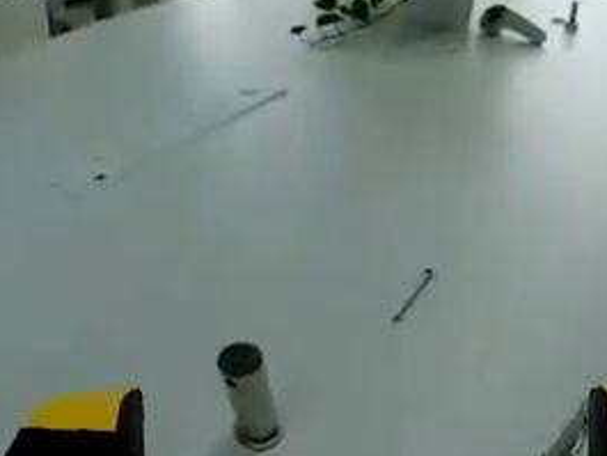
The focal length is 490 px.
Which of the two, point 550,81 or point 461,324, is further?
point 550,81

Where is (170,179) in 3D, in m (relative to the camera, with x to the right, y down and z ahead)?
(-0.119, -0.041, 0.419)

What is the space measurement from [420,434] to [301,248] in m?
0.161

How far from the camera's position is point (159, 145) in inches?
18.47

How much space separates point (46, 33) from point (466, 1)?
2.528 metres

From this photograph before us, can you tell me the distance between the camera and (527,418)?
0.228 meters

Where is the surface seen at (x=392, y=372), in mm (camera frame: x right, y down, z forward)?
(49, 82, 261)

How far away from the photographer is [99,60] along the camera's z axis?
0.692 m

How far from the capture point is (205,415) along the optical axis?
242mm

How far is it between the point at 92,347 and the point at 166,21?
772 millimetres

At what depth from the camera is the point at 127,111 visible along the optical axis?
0.538 meters

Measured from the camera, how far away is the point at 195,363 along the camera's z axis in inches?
10.58

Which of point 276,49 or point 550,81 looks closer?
point 550,81

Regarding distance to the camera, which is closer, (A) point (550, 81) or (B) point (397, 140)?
(B) point (397, 140)

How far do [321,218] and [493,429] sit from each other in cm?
20.5

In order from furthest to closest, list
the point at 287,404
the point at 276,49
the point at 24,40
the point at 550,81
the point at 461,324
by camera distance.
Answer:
1. the point at 24,40
2. the point at 276,49
3. the point at 550,81
4. the point at 461,324
5. the point at 287,404

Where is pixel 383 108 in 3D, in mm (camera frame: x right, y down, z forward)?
(90, -134, 529)

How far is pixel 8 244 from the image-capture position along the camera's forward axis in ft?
1.142

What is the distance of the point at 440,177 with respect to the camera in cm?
41.5

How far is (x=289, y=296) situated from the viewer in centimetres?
31.0

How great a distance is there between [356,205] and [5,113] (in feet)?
1.621

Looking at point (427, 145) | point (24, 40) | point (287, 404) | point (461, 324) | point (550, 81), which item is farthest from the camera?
point (24, 40)

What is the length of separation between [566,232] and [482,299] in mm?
113
